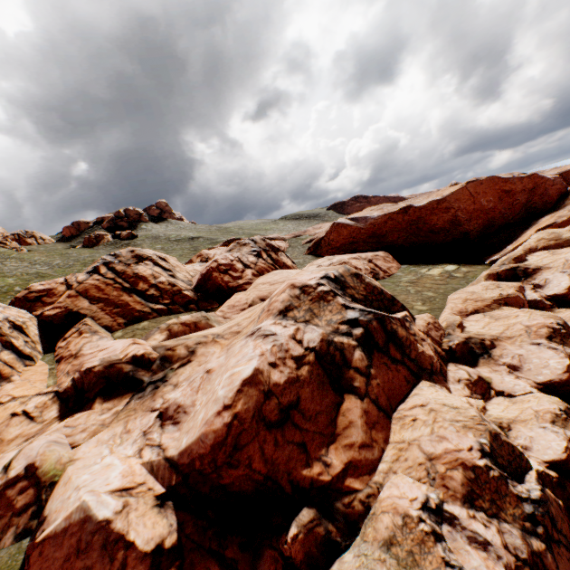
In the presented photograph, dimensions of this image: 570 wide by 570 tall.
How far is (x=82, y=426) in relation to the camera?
14389mm

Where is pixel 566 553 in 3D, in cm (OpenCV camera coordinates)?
(767, 731, 787)

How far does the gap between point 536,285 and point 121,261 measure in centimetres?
4112

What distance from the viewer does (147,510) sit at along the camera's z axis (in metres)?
9.16

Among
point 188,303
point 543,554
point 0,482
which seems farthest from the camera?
point 188,303

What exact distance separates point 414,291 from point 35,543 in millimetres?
30306

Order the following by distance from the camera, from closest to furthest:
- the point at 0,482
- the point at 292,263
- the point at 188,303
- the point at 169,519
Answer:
the point at 169,519 → the point at 0,482 → the point at 188,303 → the point at 292,263

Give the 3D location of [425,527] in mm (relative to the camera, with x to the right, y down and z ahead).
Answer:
(3743, 6453, 7686)

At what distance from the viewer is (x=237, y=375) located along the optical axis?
10518 millimetres

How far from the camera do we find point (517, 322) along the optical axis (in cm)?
1760

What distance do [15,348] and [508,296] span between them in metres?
36.9

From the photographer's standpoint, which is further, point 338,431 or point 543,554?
point 338,431

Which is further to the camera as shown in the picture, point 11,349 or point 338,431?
point 11,349

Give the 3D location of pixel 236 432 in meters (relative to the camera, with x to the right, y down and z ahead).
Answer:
(-1.54, 4.66, 9.13)

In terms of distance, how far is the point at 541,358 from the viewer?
49.0 ft

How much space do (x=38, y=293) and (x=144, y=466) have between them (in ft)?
86.9

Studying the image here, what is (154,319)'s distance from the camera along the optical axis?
28738 mm

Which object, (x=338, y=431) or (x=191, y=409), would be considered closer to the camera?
(x=338, y=431)

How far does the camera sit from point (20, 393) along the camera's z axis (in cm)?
1836

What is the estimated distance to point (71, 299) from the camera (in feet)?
90.1

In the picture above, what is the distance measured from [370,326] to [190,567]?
1057 centimetres

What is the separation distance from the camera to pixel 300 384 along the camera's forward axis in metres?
11.1

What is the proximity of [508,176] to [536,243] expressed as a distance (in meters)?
22.4
